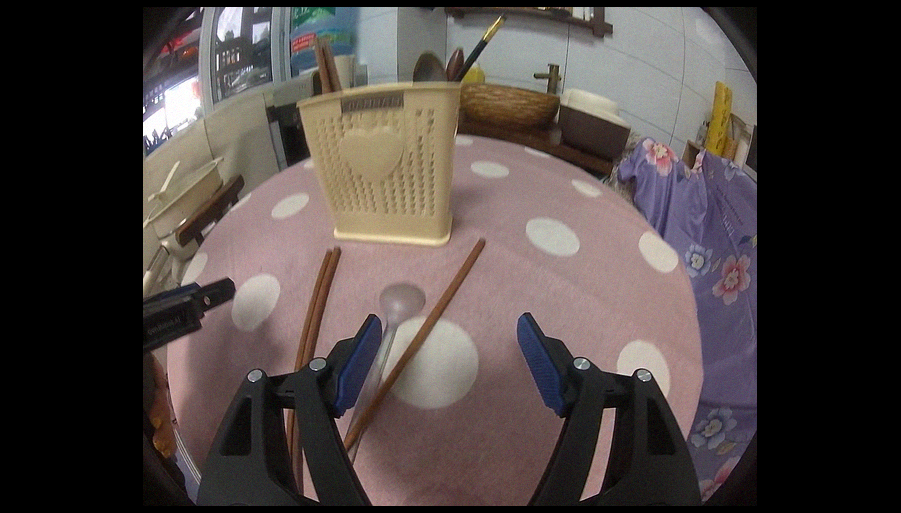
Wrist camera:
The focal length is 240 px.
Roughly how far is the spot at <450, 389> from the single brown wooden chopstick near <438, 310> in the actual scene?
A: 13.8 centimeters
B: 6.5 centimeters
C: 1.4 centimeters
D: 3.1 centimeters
B
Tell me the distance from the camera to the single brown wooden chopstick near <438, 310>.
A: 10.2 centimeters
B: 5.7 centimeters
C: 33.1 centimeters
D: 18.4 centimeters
D
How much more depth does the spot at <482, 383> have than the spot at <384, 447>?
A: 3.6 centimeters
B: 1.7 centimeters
A
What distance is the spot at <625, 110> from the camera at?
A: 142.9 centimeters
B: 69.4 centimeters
B
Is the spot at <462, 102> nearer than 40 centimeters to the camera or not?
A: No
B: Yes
A
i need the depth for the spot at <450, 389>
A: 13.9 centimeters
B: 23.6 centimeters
A
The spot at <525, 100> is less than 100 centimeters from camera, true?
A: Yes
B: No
A
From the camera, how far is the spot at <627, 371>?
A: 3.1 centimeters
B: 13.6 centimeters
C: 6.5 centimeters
B
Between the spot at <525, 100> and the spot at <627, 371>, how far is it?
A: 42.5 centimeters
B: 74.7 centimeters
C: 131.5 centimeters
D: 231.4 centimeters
B
